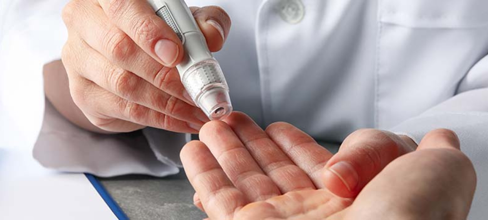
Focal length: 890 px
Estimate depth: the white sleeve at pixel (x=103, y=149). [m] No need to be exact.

0.52 m.

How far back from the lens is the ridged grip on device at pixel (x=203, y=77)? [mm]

384 mm.

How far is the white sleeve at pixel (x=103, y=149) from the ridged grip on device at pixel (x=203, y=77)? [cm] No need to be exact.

16 cm.

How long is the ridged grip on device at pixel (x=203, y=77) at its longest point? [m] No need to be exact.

0.02 m.

